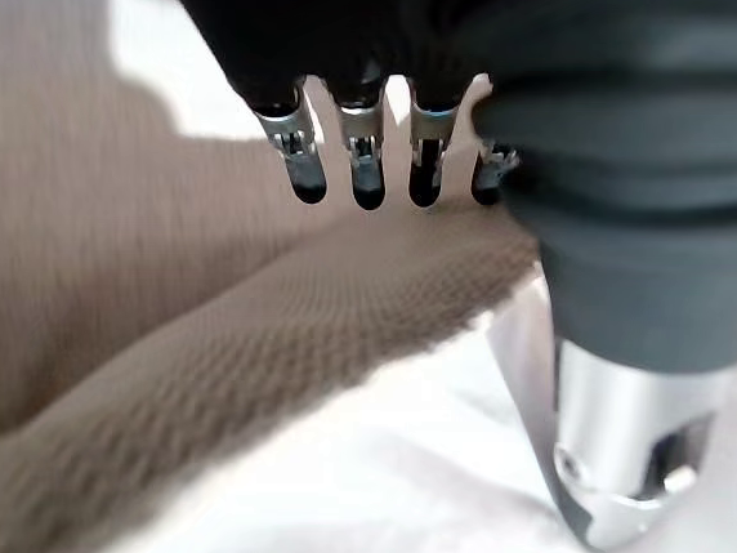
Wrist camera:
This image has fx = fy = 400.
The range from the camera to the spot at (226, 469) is 7.7 cm.
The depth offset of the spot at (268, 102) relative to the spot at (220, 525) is -5.5 cm.
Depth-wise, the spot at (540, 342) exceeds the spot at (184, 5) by 10.1 cm.
